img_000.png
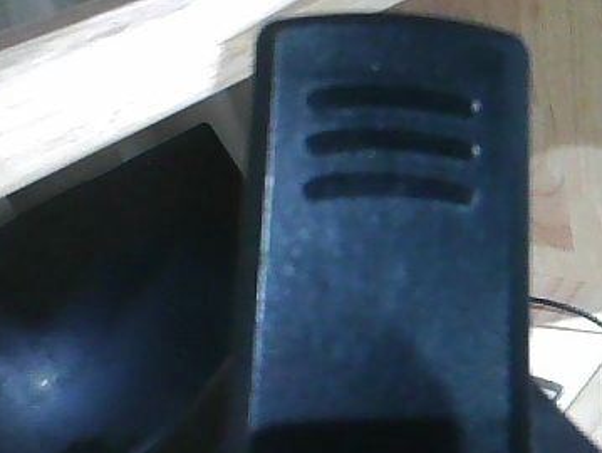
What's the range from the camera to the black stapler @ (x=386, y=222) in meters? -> 0.081 m
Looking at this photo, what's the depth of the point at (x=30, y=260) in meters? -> 0.647 m
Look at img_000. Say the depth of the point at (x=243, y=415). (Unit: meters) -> 0.079 m
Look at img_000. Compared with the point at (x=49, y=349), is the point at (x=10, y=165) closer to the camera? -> yes
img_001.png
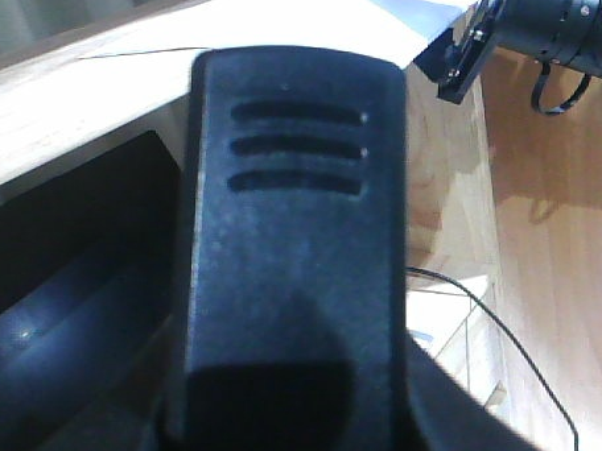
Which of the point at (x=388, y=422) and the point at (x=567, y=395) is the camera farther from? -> the point at (x=567, y=395)
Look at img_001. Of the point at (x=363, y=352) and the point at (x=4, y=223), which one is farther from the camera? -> the point at (x=4, y=223)
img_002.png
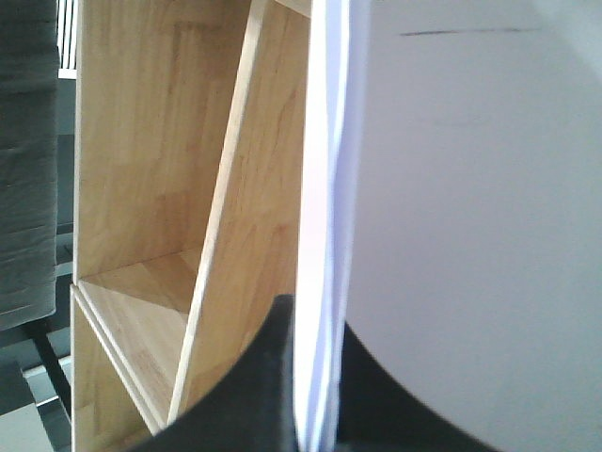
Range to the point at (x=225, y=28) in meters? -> 0.611 m
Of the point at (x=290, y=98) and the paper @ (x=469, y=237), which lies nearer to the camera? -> the paper @ (x=469, y=237)
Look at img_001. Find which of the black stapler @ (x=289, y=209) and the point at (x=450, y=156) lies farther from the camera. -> the point at (x=450, y=156)
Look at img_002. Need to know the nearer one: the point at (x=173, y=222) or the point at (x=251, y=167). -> the point at (x=251, y=167)
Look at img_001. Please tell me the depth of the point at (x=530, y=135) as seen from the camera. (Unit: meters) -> 0.704 m
